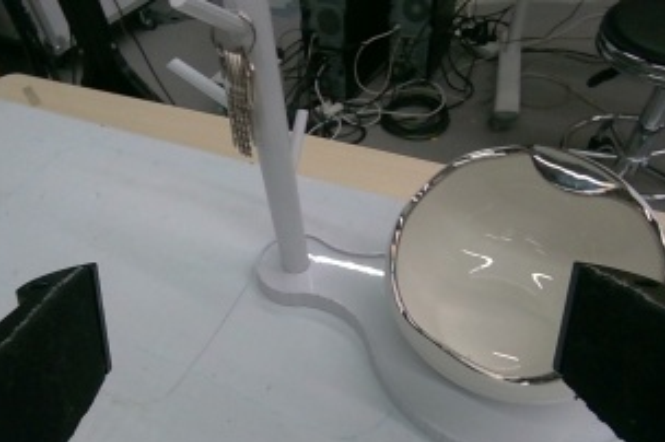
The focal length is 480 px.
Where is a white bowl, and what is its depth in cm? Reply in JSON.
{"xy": [523, 211], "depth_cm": 27.2}
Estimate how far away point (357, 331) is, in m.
0.32
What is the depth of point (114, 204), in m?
0.44
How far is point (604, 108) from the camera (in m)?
1.44
